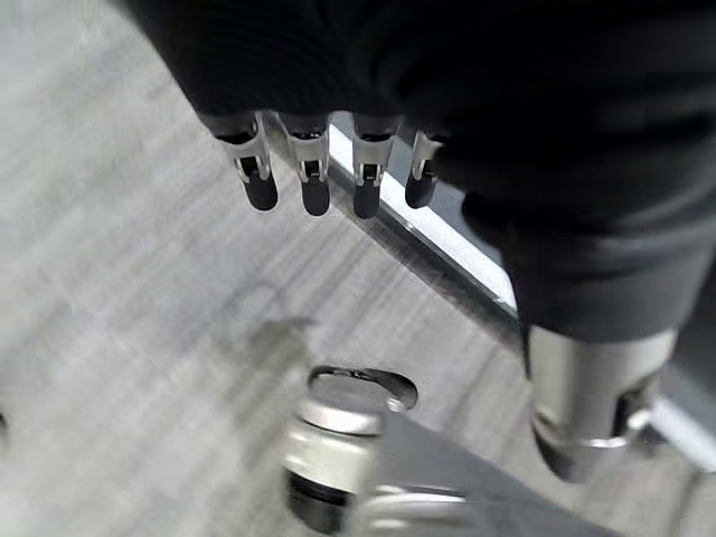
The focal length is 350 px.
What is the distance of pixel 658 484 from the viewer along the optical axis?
2.294 feet

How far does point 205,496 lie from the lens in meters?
0.557

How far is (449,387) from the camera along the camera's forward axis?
0.662m

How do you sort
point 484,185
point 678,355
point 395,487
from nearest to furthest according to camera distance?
point 484,185 → point 395,487 → point 678,355

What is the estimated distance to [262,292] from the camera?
0.641 metres

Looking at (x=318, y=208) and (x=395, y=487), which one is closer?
(x=395, y=487)

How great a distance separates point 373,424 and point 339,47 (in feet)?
0.754

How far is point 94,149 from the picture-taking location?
0.649 meters

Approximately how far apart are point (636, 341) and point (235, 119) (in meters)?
0.110

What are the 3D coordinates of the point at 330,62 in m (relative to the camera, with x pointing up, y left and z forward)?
(0.043, 0.007, 0.066)

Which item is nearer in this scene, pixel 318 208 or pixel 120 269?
pixel 318 208

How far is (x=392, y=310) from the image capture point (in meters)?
0.676

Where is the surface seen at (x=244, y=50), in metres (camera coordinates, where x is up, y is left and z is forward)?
(0.046, 0.023, 0.068)

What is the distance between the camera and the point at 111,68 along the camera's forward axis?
689 millimetres

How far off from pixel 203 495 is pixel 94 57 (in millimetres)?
840

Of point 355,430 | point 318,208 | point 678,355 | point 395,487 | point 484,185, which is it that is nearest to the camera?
point 484,185

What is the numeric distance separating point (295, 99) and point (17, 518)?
0.760 m

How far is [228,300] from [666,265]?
0.643 meters

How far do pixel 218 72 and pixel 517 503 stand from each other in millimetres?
156

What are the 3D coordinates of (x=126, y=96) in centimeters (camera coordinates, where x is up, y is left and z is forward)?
(37.3, 46.2, 68.2)

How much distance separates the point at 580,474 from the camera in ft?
0.322

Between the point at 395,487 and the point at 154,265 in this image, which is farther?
the point at 154,265

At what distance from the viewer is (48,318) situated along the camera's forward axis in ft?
1.885
